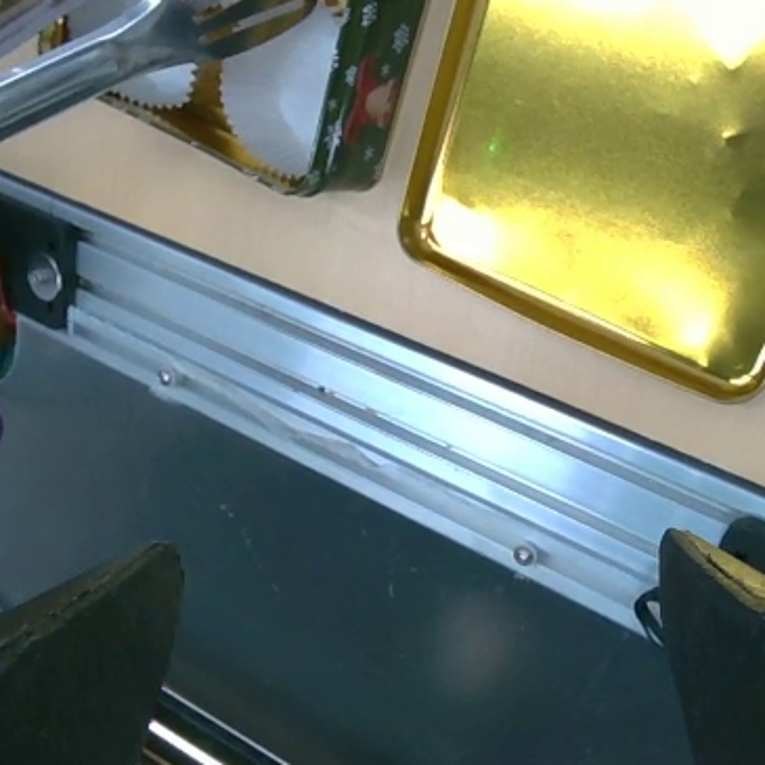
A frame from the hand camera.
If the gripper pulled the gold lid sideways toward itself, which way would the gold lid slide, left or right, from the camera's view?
Left.
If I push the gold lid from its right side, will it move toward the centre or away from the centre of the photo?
Toward the centre.
